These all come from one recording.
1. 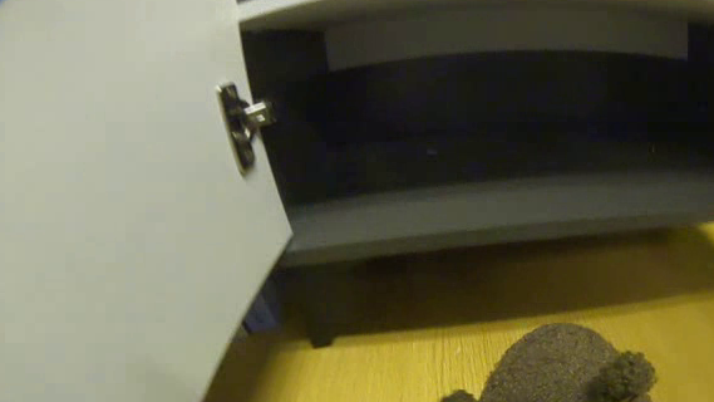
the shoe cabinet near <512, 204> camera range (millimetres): 276
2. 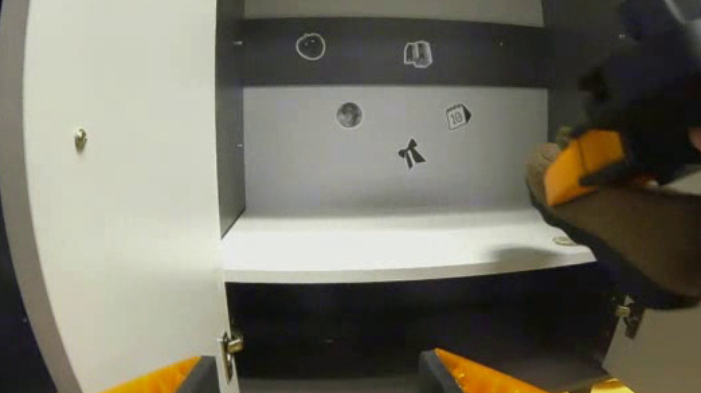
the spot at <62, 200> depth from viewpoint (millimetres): 134
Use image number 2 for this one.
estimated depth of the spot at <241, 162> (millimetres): 600
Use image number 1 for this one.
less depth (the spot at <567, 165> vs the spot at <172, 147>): spot at <172, 147>
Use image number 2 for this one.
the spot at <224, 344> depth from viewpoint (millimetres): 370
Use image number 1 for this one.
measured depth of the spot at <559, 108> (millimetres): 454
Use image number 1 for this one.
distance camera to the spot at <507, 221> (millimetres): 255
